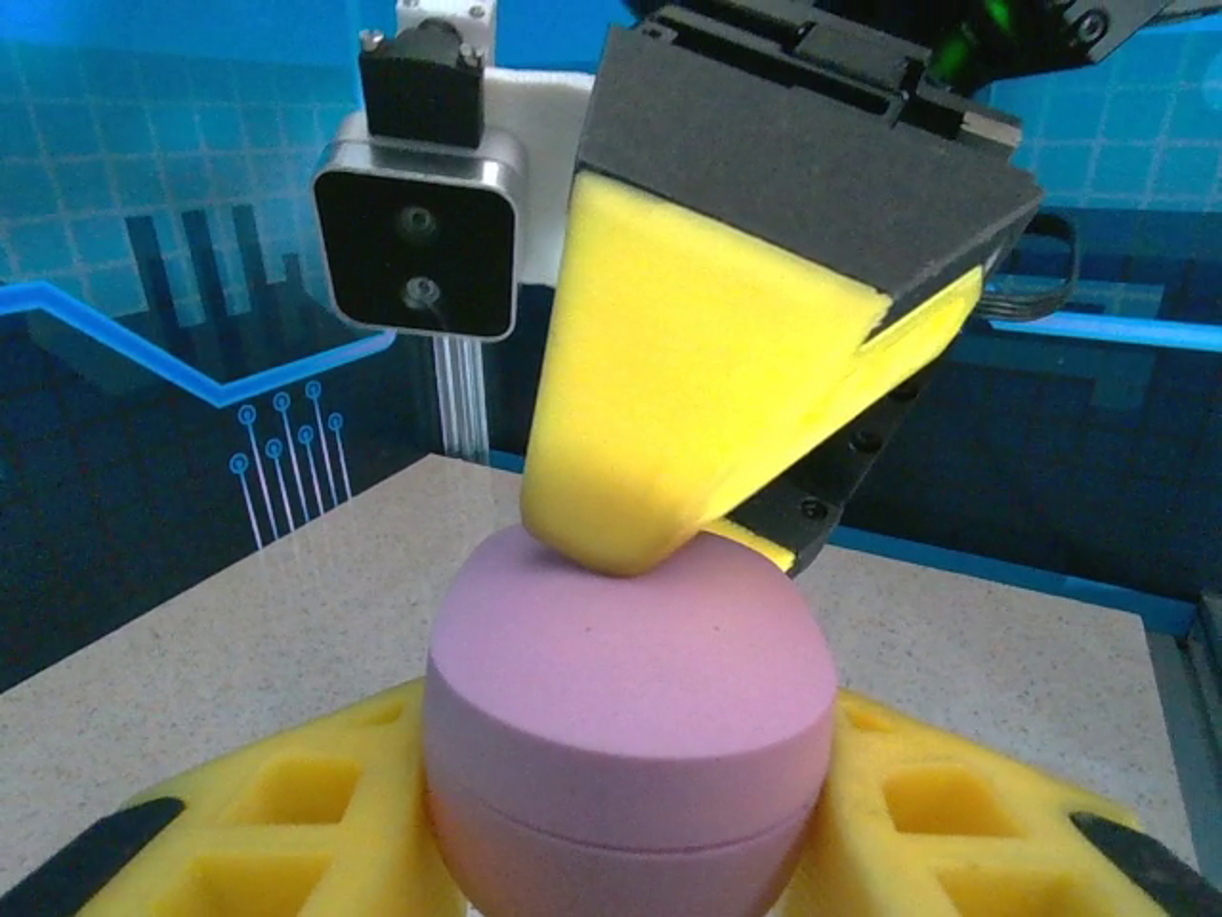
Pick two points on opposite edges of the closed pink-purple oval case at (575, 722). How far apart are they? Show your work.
True size ≈ 3.6 cm
Opposite edges: (424, 722), (833, 722)
Size in the image = 833 - 424 = 409 px
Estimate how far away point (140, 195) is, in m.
0.530
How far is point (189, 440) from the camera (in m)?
0.597
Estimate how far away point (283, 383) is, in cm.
66.7
